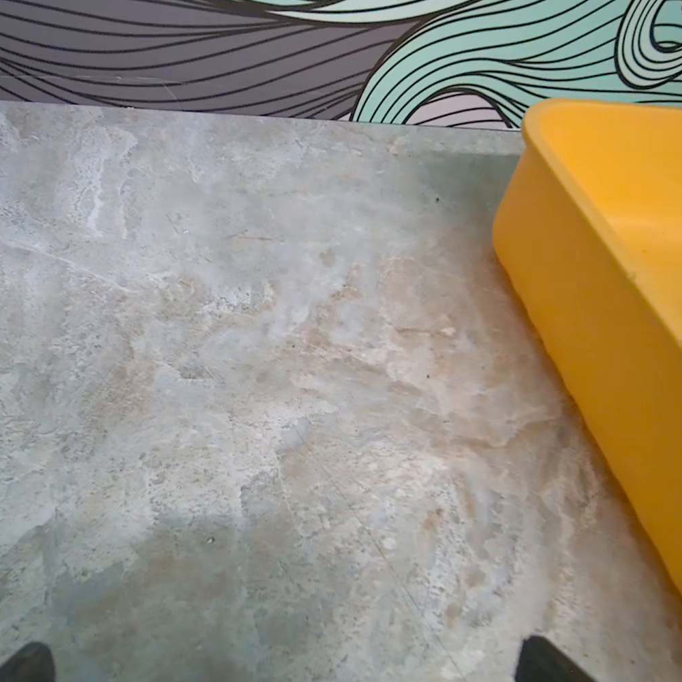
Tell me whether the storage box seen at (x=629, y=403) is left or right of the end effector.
Right.
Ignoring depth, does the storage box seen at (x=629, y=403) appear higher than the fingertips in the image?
Yes.
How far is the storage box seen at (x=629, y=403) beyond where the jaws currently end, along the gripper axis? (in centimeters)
Around 10.2 cm to go.
